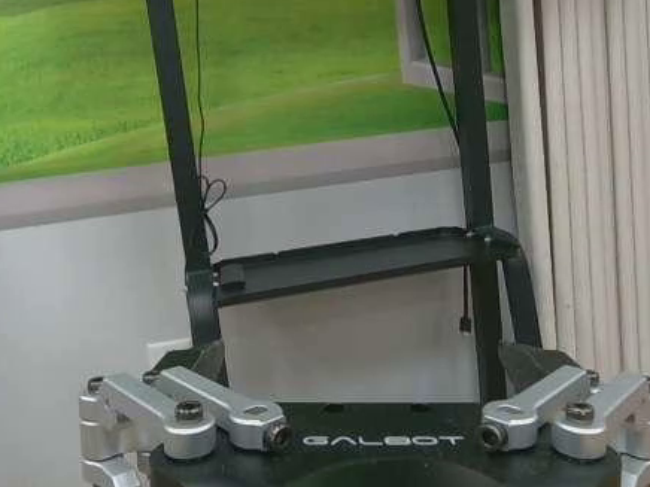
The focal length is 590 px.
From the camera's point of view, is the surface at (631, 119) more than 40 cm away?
Yes.
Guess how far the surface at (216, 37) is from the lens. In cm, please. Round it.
105 cm.
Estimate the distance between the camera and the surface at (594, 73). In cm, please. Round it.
103 cm.
